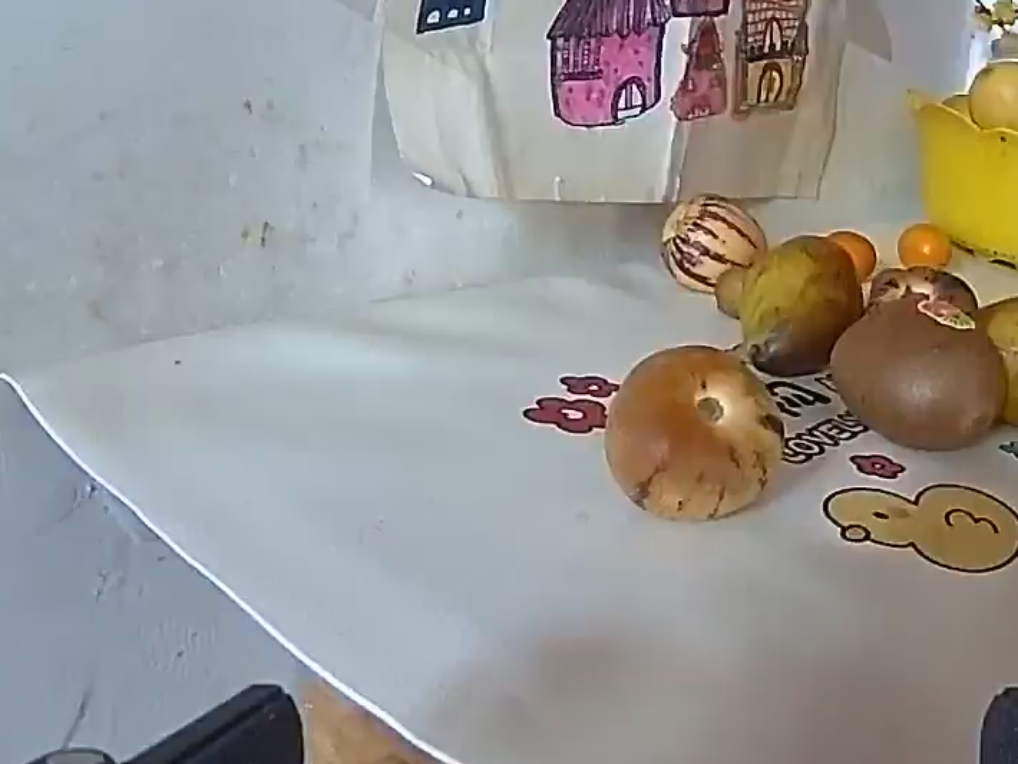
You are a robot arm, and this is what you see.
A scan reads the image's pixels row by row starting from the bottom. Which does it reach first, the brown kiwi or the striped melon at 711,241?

The brown kiwi.

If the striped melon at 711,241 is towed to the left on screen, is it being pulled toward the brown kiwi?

No.

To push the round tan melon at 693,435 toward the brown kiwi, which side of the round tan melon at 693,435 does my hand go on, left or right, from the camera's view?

Left.

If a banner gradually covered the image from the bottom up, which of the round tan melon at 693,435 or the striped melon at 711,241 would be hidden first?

The round tan melon.

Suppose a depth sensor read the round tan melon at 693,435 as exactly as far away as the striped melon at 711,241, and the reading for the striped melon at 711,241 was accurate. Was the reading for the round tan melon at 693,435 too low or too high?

Too high.

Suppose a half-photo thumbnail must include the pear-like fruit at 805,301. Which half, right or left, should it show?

Right.

